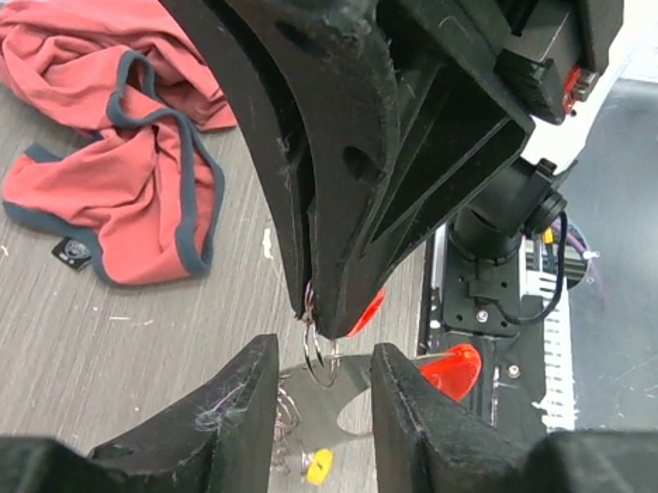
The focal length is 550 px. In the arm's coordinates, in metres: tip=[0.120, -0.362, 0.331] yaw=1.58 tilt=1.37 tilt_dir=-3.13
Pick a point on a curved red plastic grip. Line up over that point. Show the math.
Curved red plastic grip: pixel (466, 360)
Where the gripper would land: (322, 348)
Offset right in the image ≈ 0.052 m
Offset up in the image ≈ 0.017 m (measured in the arm's xy plane; from this camera angle, the point appears below the landing spot)
Image right, in the arm's axes = (cos(yaw), sin(yaw)) = (cos(1.58), sin(1.58)) = (-0.009, 1.000)
Image up, in the arm's axes = (-sin(yaw), cos(yaw)) = (-1.000, -0.009)
Move = offset right × image right + offset up × image up = 0.052 × (-0.009, 1.000) + 0.017 × (-1.000, -0.009) = (-0.017, 0.052) m
Target = tip + move = (0.120, -0.362) + (-0.017, 0.052) = (0.103, -0.310) m
Length of the move = √((-0.017)² + 0.052²) = 0.055 m
Lined up before moving (within 0.02 m)? 0.055 ≥ 0.02, so no
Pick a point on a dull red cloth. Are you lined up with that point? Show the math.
Dull red cloth: pixel (138, 193)
Where the gripper would land: (322, 348)
Offset right in the image ≈ -0.176 m
Offset up in the image ≈ 0.263 m
Image right, in the arm's axes = (cos(yaw), sin(yaw)) = (cos(1.58), sin(1.58)) = (-0.009, 1.000)
Image up, in the arm's axes = (-sin(yaw), cos(yaw)) = (-1.000, -0.009)
Move = offset right × image right + offset up × image up = -0.176 × (-0.009, 1.000) + 0.263 × (-1.000, -0.009) = (-0.261, -0.178) m
Target = tip + move = (0.120, -0.362) + (-0.261, -0.178) = (-0.141, -0.540) m
Length of the move = √((-0.261)² + (-0.178)²) = 0.316 m
Lined up (within 0.02 m)? 0.316 ≥ 0.02, so no
